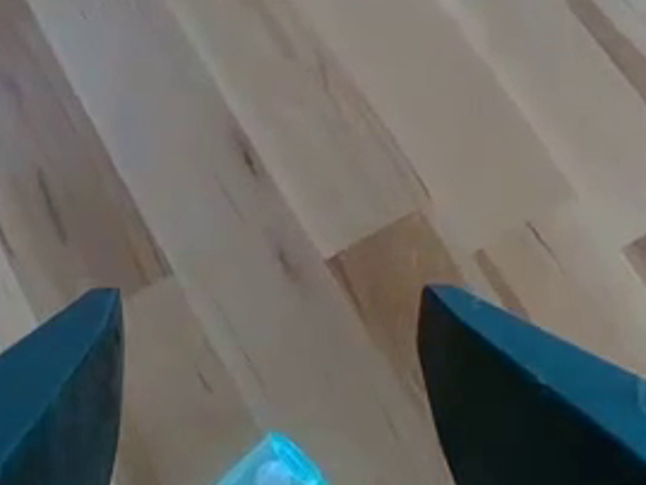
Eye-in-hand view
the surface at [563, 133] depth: 29 cm.
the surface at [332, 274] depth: 25 cm.
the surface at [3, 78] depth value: 25 cm.
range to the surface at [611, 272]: 27 cm.
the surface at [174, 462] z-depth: 23 cm.
